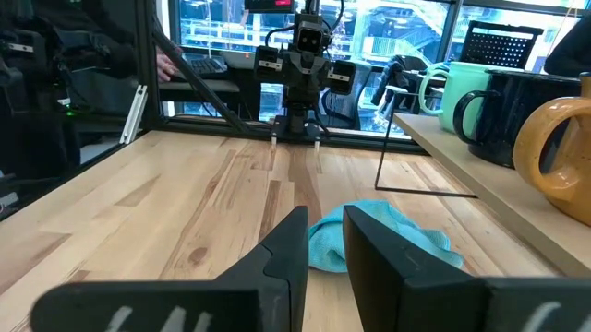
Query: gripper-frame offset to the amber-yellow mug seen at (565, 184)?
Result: right: 19.0 cm, down: 3.5 cm, forward: 11.0 cm
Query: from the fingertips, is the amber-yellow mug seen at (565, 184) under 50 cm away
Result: yes
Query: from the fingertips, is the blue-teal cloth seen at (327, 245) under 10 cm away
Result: no
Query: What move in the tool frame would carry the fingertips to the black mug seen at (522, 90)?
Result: right: 21.3 cm, up: 2.4 cm, forward: 21.4 cm
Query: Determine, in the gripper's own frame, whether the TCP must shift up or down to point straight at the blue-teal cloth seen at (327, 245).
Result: down
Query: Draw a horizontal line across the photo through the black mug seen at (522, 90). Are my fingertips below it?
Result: yes
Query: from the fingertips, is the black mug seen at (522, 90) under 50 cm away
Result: yes
